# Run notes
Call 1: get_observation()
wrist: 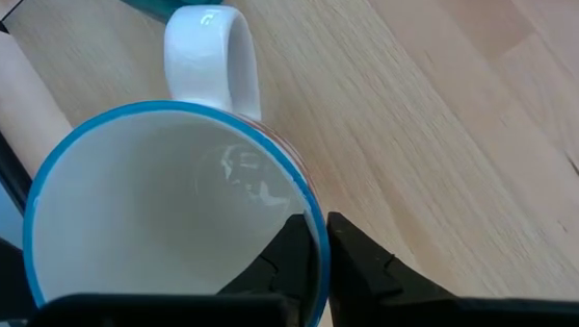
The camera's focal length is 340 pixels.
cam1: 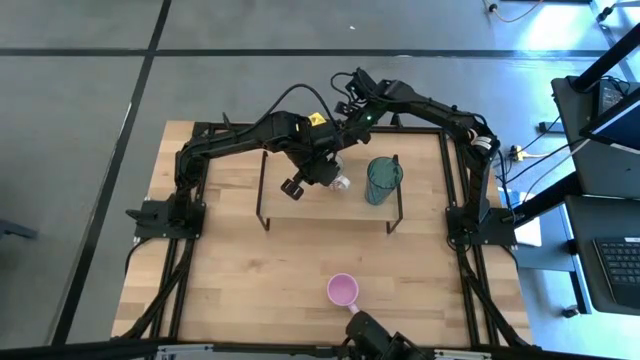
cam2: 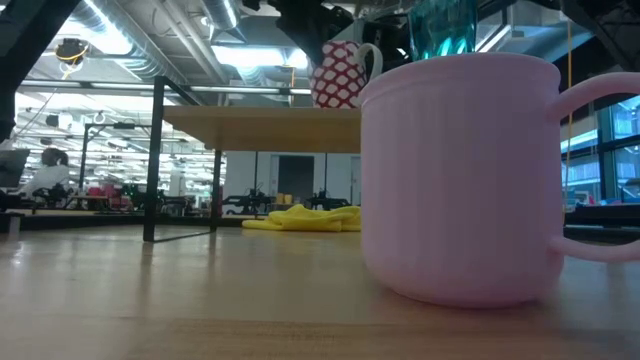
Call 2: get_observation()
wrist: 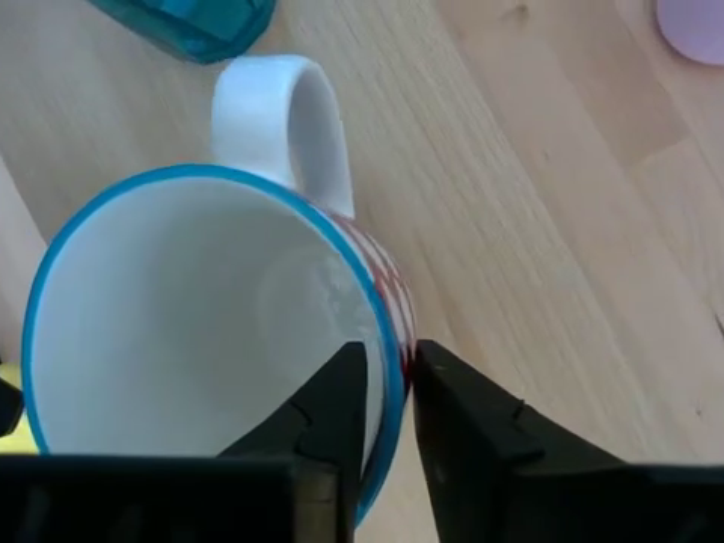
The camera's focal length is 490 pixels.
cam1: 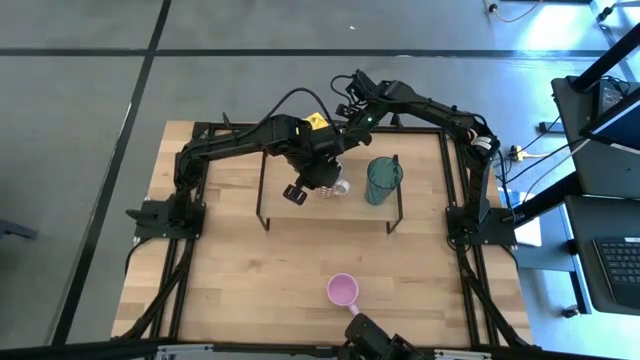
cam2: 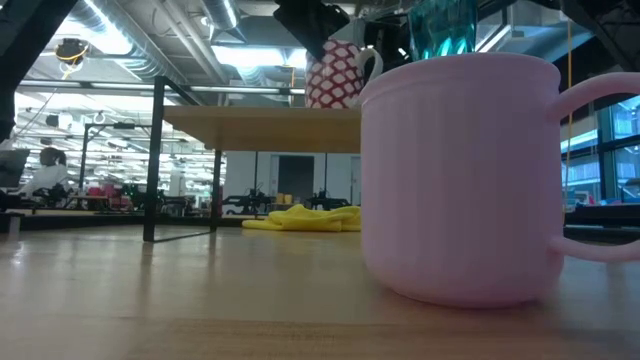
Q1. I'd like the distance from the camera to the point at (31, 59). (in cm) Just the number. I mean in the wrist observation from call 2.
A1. 21.9

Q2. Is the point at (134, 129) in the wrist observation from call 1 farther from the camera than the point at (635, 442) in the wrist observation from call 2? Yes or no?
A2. No.

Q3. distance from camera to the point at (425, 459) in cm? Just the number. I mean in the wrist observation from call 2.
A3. 9.1

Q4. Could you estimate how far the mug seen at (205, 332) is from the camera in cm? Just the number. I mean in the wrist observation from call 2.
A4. 14.6

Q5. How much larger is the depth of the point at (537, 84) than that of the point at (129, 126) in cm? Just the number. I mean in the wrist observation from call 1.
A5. 19.8

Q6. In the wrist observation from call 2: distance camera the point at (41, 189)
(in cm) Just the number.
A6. 21.9

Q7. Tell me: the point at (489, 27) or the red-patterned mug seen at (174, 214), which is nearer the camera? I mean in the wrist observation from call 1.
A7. red-patterned mug seen at (174, 214)

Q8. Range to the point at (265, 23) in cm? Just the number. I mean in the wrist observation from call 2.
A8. 20.3

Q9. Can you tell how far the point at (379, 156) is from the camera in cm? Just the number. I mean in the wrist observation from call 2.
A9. 19.9

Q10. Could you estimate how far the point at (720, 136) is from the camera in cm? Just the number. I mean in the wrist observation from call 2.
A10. 32.0

